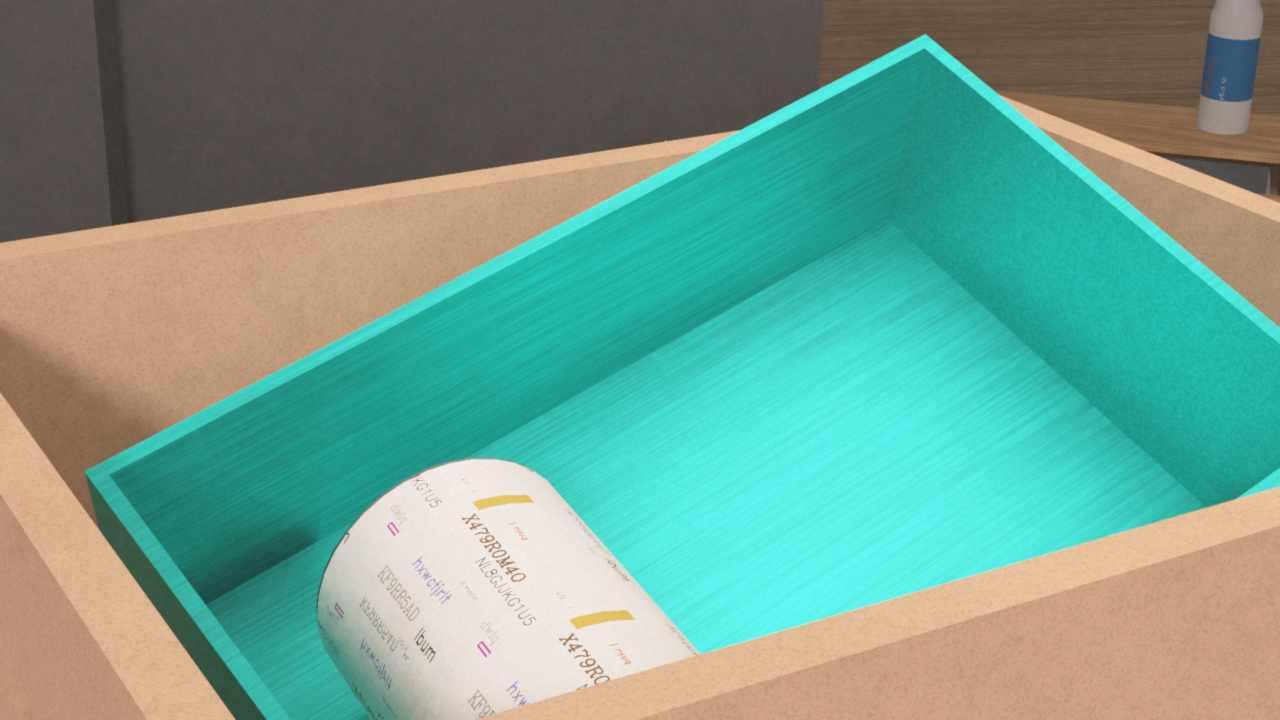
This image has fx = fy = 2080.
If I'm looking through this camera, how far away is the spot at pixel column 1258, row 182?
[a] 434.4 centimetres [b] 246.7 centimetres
b
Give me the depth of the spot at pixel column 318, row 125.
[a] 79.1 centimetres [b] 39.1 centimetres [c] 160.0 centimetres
a
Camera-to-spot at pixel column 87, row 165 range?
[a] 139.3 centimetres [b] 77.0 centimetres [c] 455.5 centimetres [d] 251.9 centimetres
b
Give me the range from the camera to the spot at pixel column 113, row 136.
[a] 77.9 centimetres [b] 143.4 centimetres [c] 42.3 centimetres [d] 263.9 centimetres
a
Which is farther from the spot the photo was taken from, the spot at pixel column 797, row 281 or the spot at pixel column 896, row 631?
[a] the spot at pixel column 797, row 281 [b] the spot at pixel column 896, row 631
a
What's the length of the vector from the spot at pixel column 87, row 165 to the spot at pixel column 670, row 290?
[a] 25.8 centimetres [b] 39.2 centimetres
a
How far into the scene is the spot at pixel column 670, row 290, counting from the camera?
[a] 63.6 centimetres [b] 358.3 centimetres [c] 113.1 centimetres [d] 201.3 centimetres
a
